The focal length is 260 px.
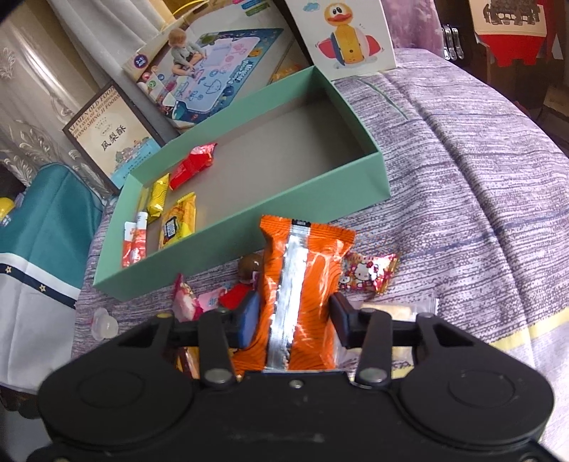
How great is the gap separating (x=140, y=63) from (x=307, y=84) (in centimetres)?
32.8

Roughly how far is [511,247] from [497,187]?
63mm

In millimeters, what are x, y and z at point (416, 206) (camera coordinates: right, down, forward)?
(106, -25, 213)

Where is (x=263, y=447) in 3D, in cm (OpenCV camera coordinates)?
(-0.6, 3.8, 3.6)

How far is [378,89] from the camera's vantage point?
0.330 metres

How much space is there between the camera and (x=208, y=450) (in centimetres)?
3.3

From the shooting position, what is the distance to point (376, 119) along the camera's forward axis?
298 mm

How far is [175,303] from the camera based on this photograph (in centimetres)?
25.8

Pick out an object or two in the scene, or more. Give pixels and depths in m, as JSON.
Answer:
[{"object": "Hello Kitty candy", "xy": [370, 275], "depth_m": 0.190}, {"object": "orange snack pack", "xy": [302, 270], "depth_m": 0.139}]

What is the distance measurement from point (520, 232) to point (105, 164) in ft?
2.327

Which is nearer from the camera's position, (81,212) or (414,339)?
(414,339)

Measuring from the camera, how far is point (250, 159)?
353mm

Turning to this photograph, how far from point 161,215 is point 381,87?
0.383 metres

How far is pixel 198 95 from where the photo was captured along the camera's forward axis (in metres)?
0.445

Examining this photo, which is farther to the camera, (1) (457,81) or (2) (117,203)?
(2) (117,203)

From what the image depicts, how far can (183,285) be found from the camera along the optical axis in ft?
0.834

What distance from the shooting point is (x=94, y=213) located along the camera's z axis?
528 millimetres
